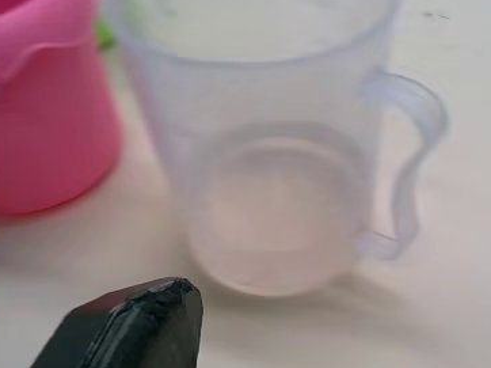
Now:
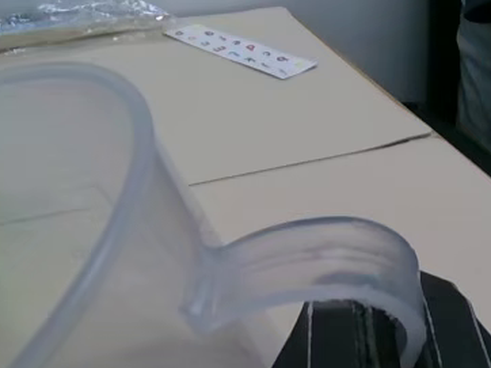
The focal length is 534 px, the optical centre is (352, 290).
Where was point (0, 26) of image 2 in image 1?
out of view
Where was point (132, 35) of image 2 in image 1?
out of view
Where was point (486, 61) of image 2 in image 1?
out of view
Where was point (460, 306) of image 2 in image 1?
on the gripper
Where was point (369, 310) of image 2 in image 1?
moved
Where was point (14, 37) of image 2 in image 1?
out of view
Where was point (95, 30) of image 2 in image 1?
out of view
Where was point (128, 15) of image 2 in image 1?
out of view
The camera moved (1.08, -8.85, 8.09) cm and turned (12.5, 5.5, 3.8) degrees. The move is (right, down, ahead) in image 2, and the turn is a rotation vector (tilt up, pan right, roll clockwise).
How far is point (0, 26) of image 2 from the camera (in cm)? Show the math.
In image 1: out of view, so can't triangulate
Depth ≈ 55.8 cm
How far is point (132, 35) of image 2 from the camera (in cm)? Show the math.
In image 1: out of view, so can't triangulate
Depth ≈ 61.5 cm
